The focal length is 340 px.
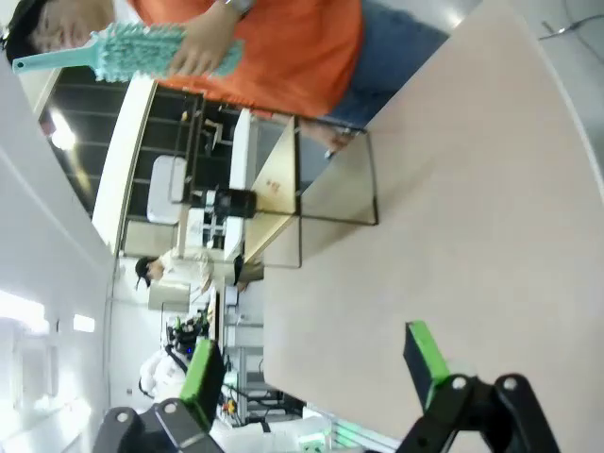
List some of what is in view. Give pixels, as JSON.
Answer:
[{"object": "shelf", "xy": [298, 170]}]

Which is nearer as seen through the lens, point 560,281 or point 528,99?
point 560,281

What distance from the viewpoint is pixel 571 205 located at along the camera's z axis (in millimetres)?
261

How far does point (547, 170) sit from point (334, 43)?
51.0 centimetres

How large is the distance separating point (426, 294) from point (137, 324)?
5.187m

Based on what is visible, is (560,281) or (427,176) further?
(427,176)

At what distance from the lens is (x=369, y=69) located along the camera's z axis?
70.2cm

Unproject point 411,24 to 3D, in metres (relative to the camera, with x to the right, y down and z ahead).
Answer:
(0.271, -0.499, 0.666)

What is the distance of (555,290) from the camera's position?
0.272 m

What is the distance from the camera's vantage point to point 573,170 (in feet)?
0.850

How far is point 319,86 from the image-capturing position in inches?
27.17

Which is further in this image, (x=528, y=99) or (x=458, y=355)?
(x=458, y=355)

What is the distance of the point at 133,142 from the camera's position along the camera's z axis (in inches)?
195.64

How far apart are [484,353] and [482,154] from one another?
258 mm

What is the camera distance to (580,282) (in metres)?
0.241

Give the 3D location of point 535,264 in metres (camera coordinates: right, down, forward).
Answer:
(0.257, 0.029, 0.305)

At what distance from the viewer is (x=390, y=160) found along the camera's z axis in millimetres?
683

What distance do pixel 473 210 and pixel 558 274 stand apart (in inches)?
6.59
